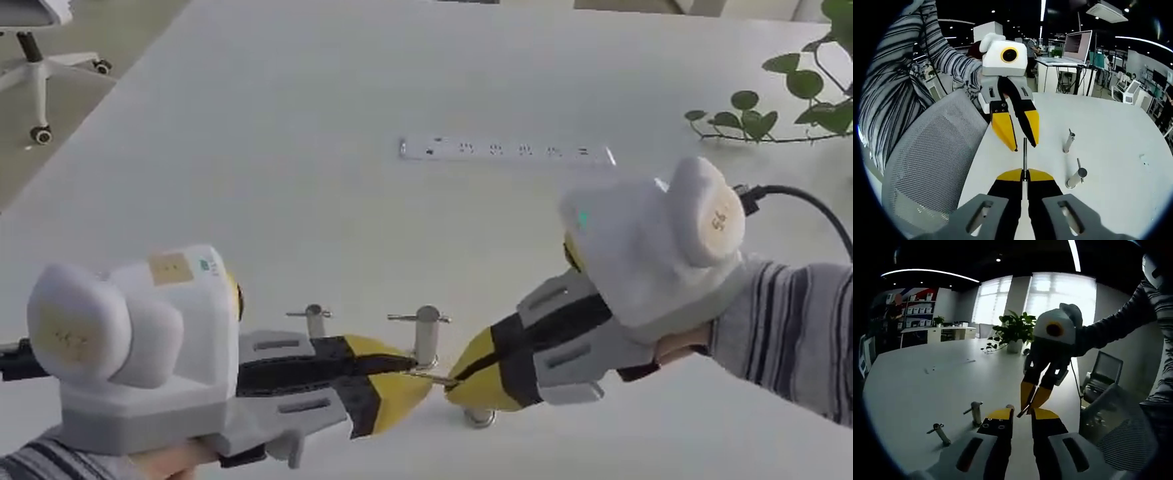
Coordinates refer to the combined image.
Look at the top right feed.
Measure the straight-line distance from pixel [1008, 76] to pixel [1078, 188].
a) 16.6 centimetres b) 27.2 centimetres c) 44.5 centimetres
b
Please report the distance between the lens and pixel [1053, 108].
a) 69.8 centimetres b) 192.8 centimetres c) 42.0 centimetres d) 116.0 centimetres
c
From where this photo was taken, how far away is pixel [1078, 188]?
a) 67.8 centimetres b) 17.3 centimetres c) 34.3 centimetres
b
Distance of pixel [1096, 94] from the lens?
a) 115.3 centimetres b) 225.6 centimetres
b
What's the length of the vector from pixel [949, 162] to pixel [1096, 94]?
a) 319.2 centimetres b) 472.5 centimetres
a
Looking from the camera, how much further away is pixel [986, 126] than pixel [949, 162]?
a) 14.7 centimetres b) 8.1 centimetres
a
